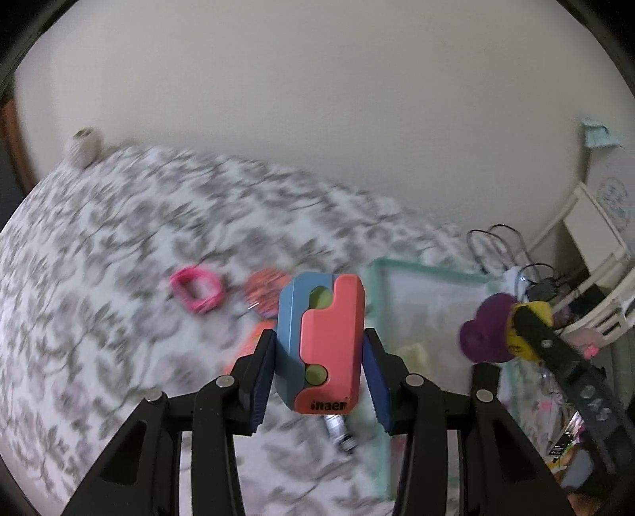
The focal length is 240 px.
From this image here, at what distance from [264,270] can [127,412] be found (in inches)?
8.86

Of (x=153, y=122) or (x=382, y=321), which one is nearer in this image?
(x=382, y=321)

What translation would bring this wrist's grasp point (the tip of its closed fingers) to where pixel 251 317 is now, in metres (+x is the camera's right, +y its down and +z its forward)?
(-0.072, 0.014, 0.129)

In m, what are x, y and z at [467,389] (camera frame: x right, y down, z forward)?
(0.202, 0.155, 0.254)

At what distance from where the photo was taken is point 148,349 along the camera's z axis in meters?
0.209

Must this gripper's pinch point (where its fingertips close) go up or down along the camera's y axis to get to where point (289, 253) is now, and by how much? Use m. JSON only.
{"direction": "up", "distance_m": 0.060}

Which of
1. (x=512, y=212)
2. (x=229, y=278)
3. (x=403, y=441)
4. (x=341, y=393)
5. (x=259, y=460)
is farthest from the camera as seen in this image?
(x=512, y=212)

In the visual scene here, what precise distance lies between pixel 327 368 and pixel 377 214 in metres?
0.353

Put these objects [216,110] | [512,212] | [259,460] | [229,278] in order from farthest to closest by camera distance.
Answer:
[512,212] → [216,110] → [229,278] → [259,460]

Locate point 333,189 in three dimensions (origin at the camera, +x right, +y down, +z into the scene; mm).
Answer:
(30, -149, 419)

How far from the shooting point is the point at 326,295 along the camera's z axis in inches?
4.41

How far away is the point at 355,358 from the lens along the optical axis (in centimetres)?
10.4

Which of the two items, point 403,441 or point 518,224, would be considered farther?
point 518,224

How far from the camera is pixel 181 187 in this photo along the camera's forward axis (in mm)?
352

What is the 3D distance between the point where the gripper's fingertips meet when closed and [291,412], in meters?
0.133

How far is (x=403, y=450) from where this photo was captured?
0.202 metres

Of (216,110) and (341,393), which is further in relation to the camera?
(216,110)

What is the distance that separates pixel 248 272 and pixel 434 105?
414mm

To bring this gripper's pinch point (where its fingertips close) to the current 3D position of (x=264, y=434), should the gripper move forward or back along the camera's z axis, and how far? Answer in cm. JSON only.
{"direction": "forward", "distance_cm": 6.3}

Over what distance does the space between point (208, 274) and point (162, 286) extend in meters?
0.064

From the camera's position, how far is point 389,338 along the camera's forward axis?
0.277m

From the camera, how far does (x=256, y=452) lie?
0.596 ft

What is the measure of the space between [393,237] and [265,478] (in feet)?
1.218

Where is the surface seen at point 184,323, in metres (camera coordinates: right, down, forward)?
(-0.145, 0.055, 0.237)

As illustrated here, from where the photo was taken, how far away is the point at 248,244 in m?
0.313

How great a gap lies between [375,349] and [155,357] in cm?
23.2

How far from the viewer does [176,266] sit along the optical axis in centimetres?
27.2
